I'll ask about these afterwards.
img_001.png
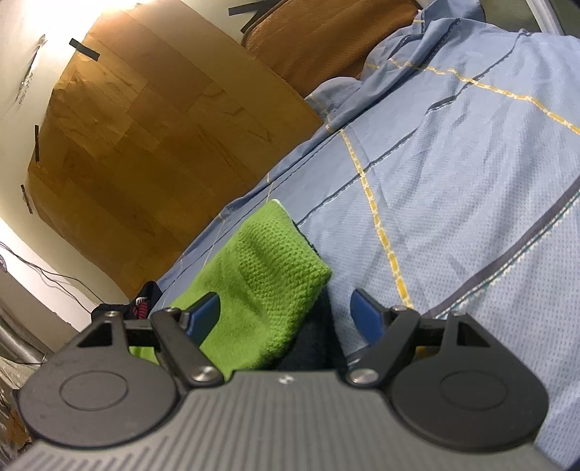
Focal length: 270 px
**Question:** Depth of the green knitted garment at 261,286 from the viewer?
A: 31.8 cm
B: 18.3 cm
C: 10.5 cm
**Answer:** B: 18.3 cm

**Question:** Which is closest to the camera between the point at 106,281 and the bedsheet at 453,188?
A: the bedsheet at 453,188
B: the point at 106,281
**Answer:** A: the bedsheet at 453,188

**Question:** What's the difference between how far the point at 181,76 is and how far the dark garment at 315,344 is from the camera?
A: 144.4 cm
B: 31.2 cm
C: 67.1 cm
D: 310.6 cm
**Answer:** B: 31.2 cm

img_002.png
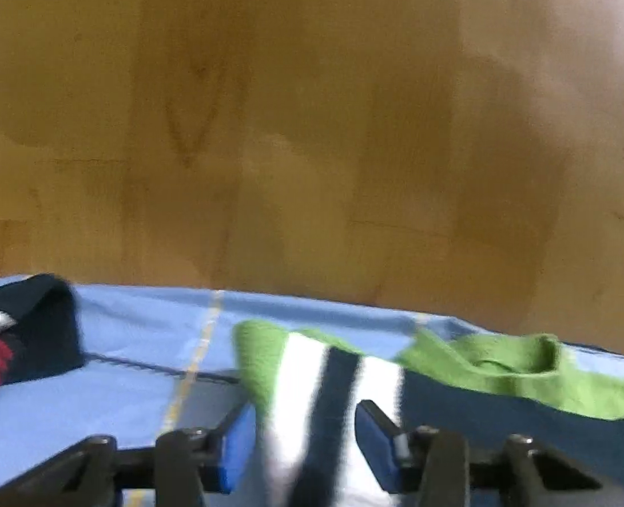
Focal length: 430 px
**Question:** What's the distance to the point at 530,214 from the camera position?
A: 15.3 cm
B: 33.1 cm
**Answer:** B: 33.1 cm

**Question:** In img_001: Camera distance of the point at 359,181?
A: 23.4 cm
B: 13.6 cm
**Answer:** A: 23.4 cm

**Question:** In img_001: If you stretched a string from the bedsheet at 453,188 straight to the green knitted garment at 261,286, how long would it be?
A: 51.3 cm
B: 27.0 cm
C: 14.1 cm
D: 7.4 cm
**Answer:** C: 14.1 cm

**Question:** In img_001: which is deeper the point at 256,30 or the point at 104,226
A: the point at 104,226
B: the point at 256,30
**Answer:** A: the point at 104,226

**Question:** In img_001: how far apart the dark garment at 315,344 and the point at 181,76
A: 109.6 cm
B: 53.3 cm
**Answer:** B: 53.3 cm

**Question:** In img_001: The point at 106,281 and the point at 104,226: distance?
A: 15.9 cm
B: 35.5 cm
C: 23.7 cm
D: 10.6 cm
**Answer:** C: 23.7 cm

